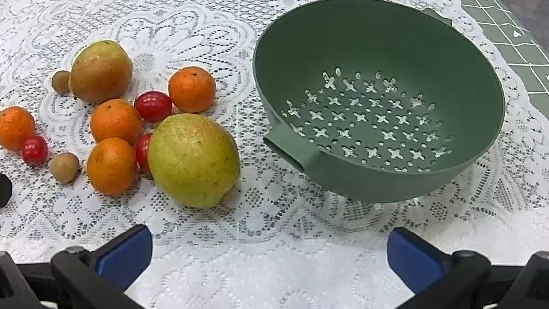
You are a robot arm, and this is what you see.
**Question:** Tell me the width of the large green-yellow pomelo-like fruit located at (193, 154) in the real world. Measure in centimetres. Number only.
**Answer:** 6.7

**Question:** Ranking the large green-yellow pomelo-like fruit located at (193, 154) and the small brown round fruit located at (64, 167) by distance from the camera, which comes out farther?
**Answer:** small brown round fruit

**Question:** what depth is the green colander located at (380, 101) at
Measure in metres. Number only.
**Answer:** 0.348

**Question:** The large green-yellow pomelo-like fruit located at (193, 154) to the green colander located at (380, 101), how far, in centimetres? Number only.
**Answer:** 19.8

